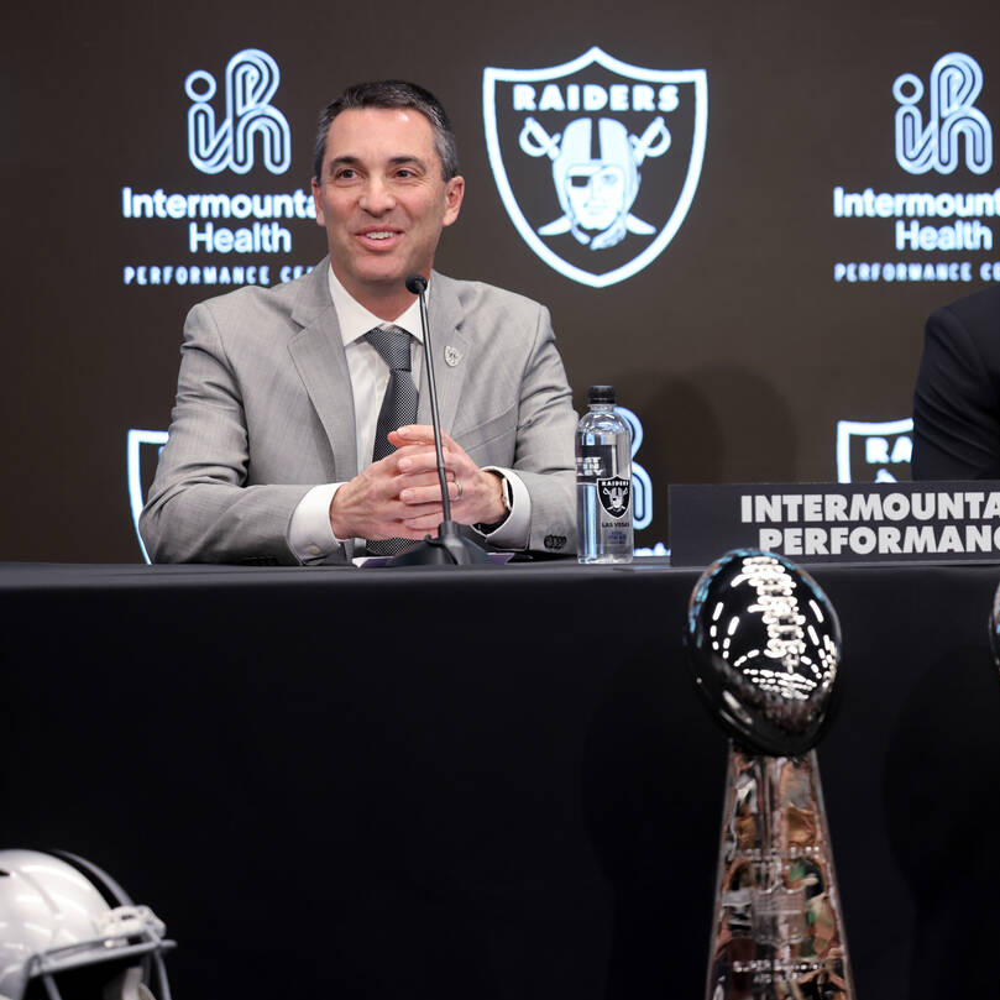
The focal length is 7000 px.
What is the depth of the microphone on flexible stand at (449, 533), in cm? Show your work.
Edge pixels: (422, 277), (420, 566)
Physical size ≈ 32.7 cm
Size in pixels = √((422 − 420)² + (566 − 277)²) = 289 px
Depth = focal length × physical size / size in pixels = 7000 × 32.7 / 289 = 792.0 cm
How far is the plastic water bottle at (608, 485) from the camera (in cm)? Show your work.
Edge pixels: (603, 385), (605, 563)
Physical size ≈ 21.0 cm
Size in pixels = √((605 − 603)² + (563 − 385)²) = 178 px
Depth = focal length × physical size / size in pixels = 7000 × 21.0 / 178 = 825.8 cm
